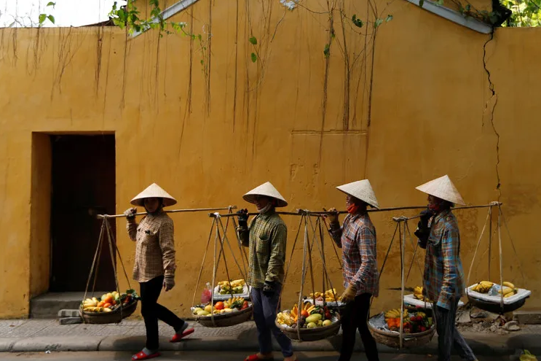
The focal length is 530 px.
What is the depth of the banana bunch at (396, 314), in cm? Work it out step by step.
Edge pixels: (384, 314), (408, 312)
True span ≈ 21.0 cm
Span in the image = √((408 - 384)² + (314 - 312)²) = 24 px
Depth = focal length × true span / span in the image = 530 × 21.0 / 24 = 463.8 cm
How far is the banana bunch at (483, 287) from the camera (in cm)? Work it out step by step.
Edge pixels: (471, 286), (492, 287)
True span ≈ 19.4 cm
Span in the image = √((492 - 471)² + (287 - 286)²) = 21 px
Depth = focal length × true span / span in the image = 530 × 19.4 / 21 = 489.6 cm
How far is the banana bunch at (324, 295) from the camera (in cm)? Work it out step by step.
Edge pixels: (306, 298), (336, 291)
True span ≈ 29.2 cm
Span in the image = √((336 - 306)² + (298 - 291)²) = 31 px
Depth = focal length × true span / span in the image = 530 × 29.2 / 31 = 499.2 cm
